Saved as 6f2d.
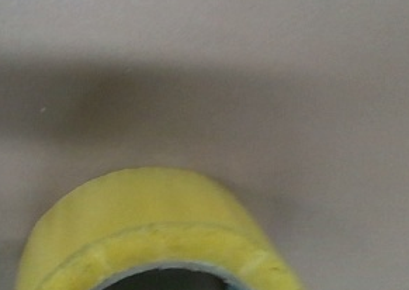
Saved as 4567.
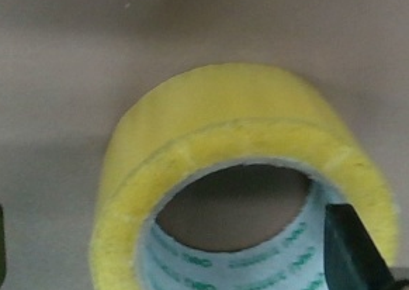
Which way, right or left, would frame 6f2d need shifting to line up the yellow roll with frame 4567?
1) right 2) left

1

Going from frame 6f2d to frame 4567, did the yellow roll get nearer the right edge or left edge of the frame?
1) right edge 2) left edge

1

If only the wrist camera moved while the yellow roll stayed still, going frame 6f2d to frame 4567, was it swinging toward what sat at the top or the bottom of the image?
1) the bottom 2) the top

1

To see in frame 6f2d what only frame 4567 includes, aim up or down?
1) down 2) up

1

